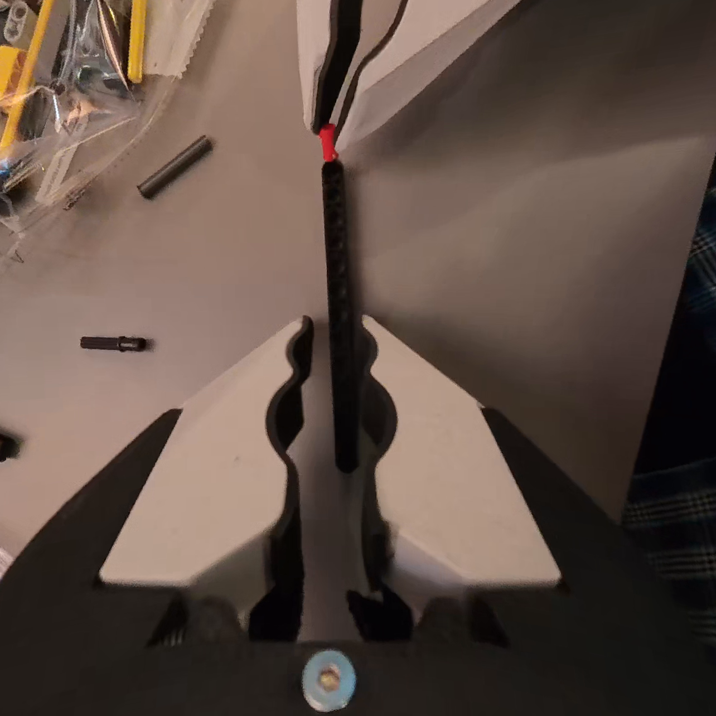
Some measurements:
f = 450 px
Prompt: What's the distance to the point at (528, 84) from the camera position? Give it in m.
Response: About 0.157 metres from the camera.

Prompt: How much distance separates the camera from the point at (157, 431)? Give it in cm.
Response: I'd say 8.6 centimetres.

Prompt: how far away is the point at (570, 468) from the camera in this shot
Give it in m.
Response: It's roughly 0.148 metres from the lens.

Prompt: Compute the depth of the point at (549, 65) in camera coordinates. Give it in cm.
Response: The point at (549, 65) sits about 15.7 centimetres away.

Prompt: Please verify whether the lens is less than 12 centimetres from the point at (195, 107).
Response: No.

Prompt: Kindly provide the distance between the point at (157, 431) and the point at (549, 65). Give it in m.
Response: Somewhere around 0.168 metres.

